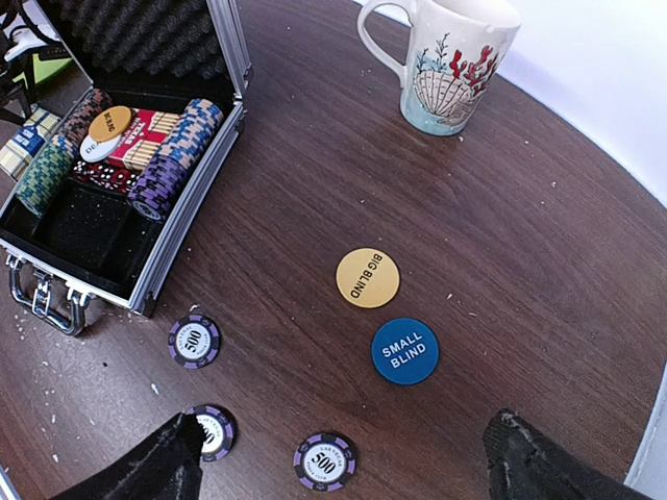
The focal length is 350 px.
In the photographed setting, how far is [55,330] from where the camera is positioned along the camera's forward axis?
0.226 metres

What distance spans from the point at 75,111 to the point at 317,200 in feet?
0.898

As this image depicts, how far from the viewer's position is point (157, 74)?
0.300 m

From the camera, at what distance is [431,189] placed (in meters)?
0.308

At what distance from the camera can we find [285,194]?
0.970 feet

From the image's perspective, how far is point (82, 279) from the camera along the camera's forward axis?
215 mm

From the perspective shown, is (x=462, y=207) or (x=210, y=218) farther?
(x=462, y=207)

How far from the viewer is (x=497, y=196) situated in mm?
312

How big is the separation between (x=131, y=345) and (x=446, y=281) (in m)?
0.249

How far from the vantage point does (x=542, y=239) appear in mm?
294

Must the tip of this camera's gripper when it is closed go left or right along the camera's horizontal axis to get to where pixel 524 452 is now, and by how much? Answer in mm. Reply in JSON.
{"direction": "right", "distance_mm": 44}

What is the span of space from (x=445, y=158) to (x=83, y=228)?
34.8 cm

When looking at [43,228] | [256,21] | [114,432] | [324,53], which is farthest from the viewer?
[256,21]

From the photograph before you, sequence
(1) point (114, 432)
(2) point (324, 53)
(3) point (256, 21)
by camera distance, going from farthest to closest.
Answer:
(3) point (256, 21) → (2) point (324, 53) → (1) point (114, 432)

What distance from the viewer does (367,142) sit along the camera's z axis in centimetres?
32.8

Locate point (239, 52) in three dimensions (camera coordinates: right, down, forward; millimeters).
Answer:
(-84, -166, 261)

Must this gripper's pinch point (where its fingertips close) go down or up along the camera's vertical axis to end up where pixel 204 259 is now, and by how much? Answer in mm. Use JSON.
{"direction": "up", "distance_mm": 45}

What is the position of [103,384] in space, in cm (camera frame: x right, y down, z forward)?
(-17.8, 10.4, 21.4)

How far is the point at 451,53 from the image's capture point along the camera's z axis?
245mm

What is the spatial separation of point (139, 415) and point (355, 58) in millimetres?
430

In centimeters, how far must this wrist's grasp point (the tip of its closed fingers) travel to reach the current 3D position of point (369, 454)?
14.7

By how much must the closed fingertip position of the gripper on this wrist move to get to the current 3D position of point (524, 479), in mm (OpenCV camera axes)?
(47, 6, -22)

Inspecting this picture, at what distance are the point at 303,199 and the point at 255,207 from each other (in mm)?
41

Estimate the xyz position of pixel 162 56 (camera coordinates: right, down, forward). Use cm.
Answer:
(-17.0, -18.5, 27.8)

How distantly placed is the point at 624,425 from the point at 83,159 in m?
0.569

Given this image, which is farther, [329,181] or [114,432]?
[329,181]

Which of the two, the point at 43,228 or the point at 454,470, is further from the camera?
the point at 43,228
